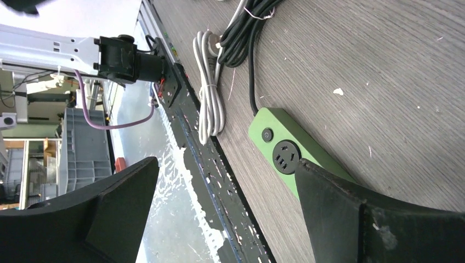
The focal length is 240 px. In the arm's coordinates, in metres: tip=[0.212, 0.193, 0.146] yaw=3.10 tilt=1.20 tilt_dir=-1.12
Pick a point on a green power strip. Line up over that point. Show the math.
Green power strip: at (283, 141)
Spot straight below the gripper: (332, 159)
Error right in the image ≈ -0.039 m
Error up in the image ≈ 0.019 m
Image right, in the arm's axes = (cos(yaw), sin(yaw)) = (cos(3.10), sin(3.10)) = (-0.999, 0.042)
Image up, in the arm's axes = (-sin(yaw), cos(yaw)) = (-0.042, -0.999)
Move = error right · image right + error up · image up = -0.039 · (-0.999, 0.042) + 0.019 · (-0.042, -0.999) = (0.038, -0.021) m
Target = tip + move = (0.212, 0.193) + (0.038, -0.021) = (0.250, 0.172) m
Length of the move = √(0.038² + (-0.021)²) = 0.043 m
Lined up before the move (within 0.02 m)? 0.043 ≥ 0.02, so no
